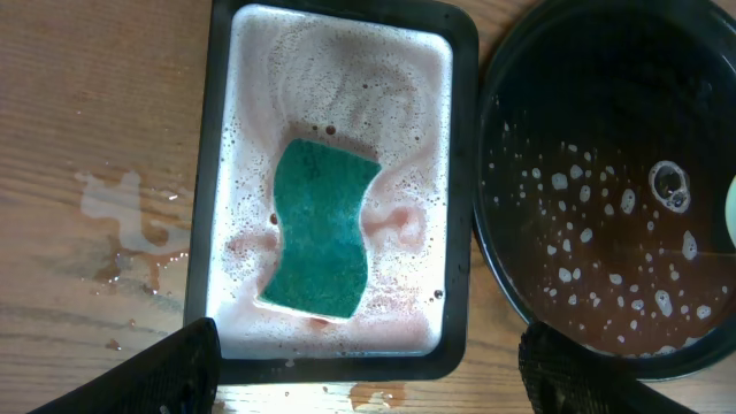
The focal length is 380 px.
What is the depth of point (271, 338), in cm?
26.8
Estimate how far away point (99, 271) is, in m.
0.253
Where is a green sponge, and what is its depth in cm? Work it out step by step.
Location: (323, 178)
Edges: (310, 311), (330, 147)
Span in pixels = √((330 - 310)² + (311 - 147)²) = 165 px
Actual span ≈ 12.0 cm
Distance = focal length × actual span / span in pixels = 380 × 12.0 / 165 = 27.6 cm
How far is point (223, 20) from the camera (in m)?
0.271
